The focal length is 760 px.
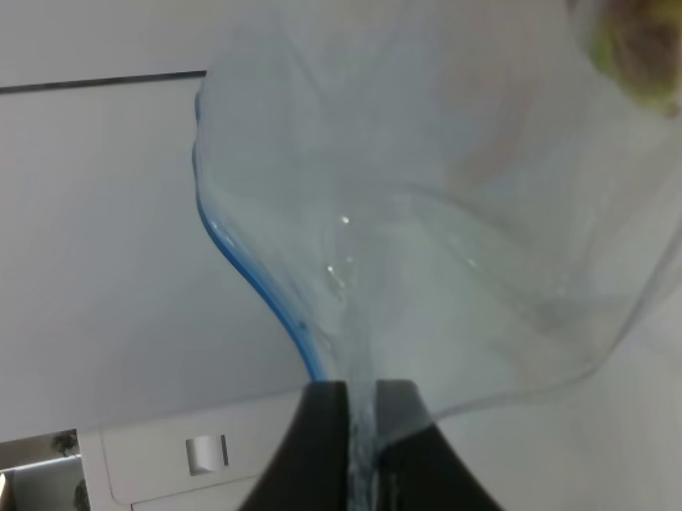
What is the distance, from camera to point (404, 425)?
3.96 inches

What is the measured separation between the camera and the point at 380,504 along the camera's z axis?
98mm

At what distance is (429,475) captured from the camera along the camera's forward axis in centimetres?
9.0

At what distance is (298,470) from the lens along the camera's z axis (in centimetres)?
8.9

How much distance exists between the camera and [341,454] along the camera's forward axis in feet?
0.307
